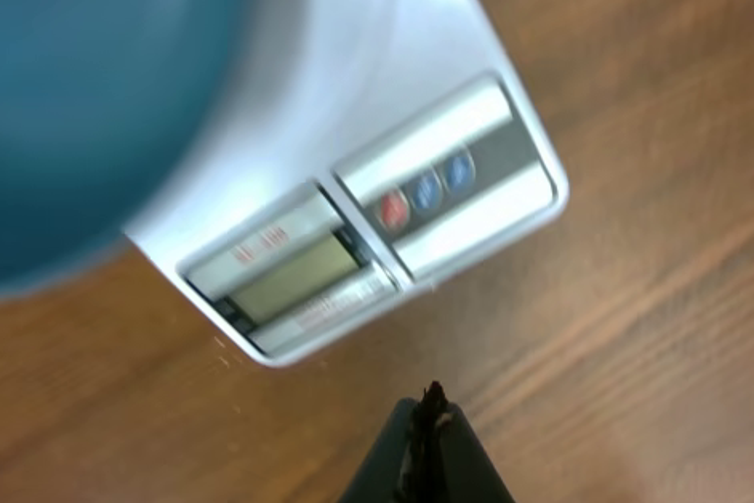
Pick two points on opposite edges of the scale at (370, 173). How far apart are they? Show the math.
Physical size ≈ 15.1 cm
Edge pixels: (132, 238), (498, 43)
Size in the image = √((498 - 132)² + (238 - 43)²) = 415 px
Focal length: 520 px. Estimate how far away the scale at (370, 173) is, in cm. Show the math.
Depth = focal length × physical size / size in the image = 520 × 15.1 / 415 = 18.9 cm
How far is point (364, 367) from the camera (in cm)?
24.6
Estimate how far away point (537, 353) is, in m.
0.248
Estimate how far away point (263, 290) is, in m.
0.209
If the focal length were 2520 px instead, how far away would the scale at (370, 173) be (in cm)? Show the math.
Depth = focal length × physical size / size in the image = 2520 × 15.1 / 415 = 91.7 cm
